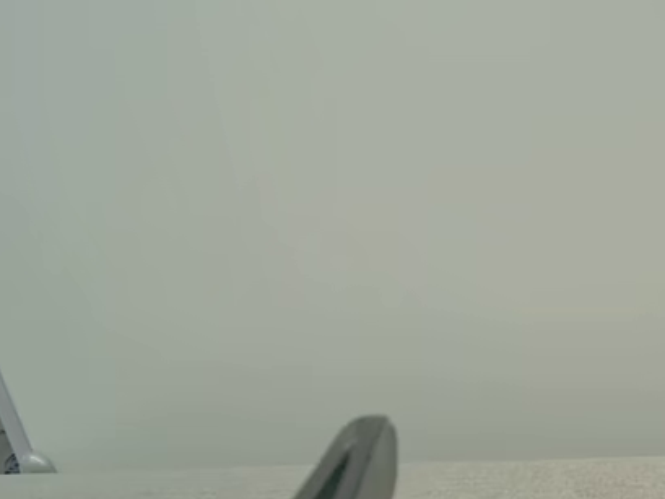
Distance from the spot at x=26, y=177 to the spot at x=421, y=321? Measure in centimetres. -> 41.2
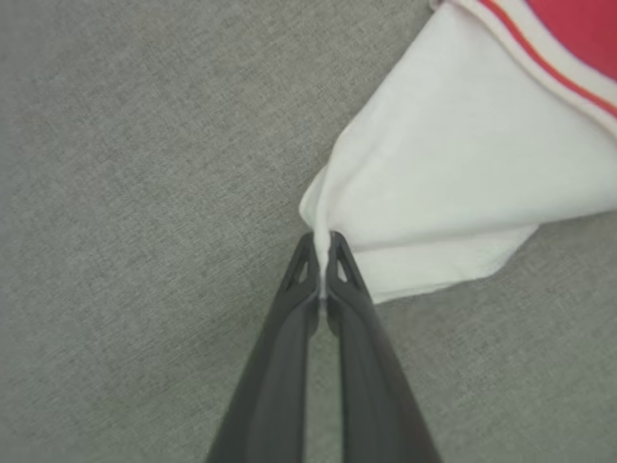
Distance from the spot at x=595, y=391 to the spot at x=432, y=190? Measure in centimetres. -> 11.1
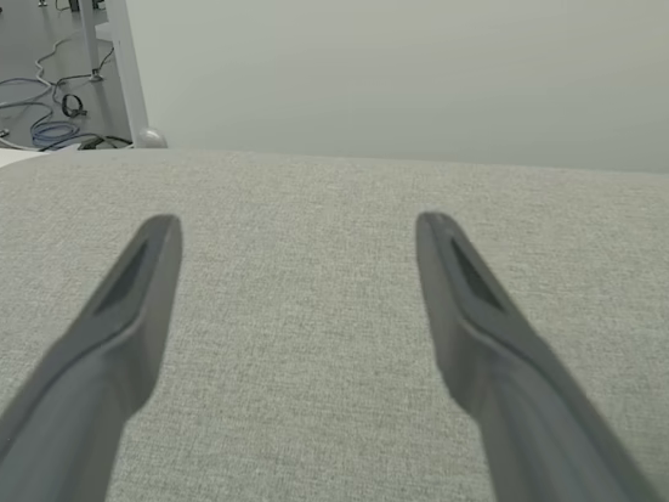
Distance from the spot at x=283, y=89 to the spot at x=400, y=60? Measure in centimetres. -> 14.2
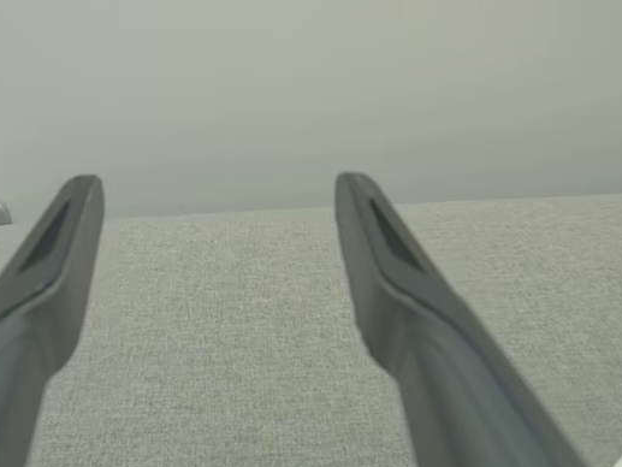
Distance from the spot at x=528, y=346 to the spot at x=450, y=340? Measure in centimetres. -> 28.1
